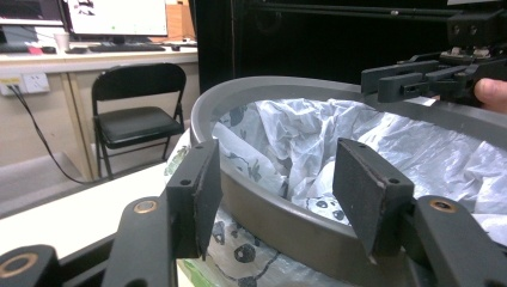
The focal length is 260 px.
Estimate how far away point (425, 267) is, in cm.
6.2
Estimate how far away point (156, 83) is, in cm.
124.8
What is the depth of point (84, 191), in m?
0.52
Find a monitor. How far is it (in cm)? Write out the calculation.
Position in the image: (120, 20)
Opposite edges: (65, 22), (166, 22)
Size in the image = 166 - 65 = 101 px
True size: about 59.0 cm
Depth = focal length * true size / size in the image = 260 * 59.0 / 101 = 151.9 cm
